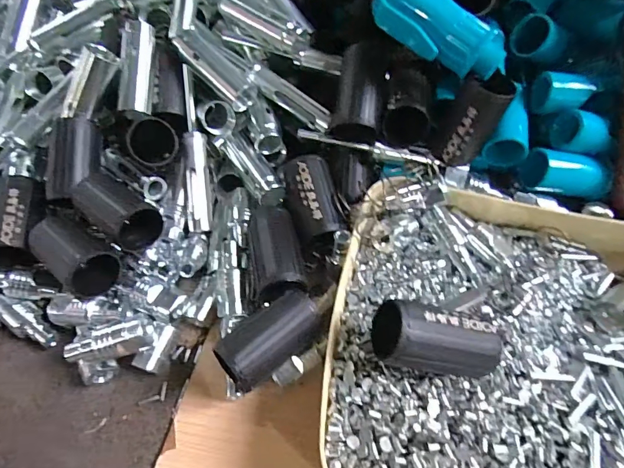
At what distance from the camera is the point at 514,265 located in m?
0.299

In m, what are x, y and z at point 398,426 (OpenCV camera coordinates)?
(0.045, 0.100, 0.212)

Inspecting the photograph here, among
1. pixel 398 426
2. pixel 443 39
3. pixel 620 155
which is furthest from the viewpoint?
pixel 620 155

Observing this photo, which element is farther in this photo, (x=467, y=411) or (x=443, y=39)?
(x=443, y=39)

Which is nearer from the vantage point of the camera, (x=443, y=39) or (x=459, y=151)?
(x=443, y=39)

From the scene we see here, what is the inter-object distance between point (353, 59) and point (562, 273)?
0.217 meters

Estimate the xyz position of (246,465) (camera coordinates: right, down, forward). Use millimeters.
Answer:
(-39, 137, 242)

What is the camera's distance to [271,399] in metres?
0.262

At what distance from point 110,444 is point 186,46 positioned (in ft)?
0.906

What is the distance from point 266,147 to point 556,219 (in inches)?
8.63

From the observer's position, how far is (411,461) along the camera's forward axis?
20.2cm

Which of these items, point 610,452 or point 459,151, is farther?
point 459,151

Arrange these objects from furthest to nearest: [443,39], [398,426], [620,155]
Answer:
[620,155] > [443,39] > [398,426]

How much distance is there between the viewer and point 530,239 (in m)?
0.303

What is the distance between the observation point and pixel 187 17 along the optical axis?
31.6 centimetres

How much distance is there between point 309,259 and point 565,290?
0.604ft

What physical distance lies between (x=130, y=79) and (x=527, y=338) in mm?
327

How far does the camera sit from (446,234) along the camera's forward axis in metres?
0.292

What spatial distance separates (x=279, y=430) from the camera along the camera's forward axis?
25.3cm

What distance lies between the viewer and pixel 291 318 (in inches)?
9.61

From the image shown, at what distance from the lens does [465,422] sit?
8.63 inches

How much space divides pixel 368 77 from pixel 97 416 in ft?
0.942

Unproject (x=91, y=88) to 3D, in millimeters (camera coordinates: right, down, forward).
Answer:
(-159, -105, 295)
